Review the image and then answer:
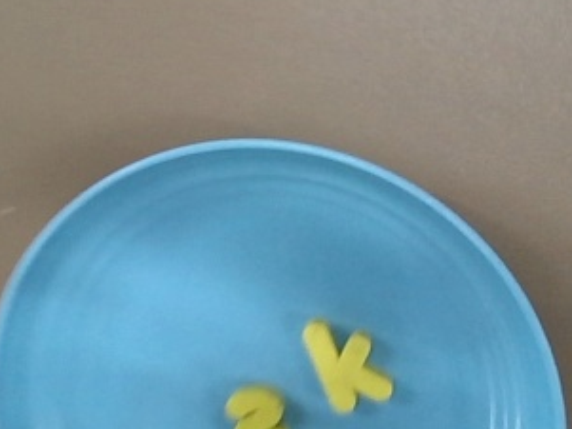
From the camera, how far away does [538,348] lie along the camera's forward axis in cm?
22.6

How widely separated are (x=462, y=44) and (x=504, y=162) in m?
0.04

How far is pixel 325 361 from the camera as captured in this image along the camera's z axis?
251mm

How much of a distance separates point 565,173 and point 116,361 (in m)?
0.17

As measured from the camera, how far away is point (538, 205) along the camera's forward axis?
0.24 metres

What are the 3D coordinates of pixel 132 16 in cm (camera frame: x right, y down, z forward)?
(-5.4, -6.9, 25.6)

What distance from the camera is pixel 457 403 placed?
25.1cm

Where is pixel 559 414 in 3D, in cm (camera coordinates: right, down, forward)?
(8.5, 6.2, 22.8)

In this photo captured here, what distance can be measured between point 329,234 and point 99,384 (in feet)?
0.34

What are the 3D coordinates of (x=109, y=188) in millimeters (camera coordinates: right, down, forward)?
(-58, -9, 242)

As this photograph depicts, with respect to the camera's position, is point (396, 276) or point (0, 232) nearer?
point (396, 276)

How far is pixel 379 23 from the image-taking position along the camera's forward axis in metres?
0.24

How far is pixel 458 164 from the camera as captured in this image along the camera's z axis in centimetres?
24.6

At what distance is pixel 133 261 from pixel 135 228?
13mm

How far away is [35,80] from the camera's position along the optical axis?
0.27 meters

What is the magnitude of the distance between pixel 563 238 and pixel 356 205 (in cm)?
7.0

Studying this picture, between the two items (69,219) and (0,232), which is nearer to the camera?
(69,219)

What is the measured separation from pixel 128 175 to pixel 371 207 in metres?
0.08

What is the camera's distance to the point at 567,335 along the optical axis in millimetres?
249

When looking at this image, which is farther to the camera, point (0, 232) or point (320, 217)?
point (0, 232)

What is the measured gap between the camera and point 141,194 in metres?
0.25
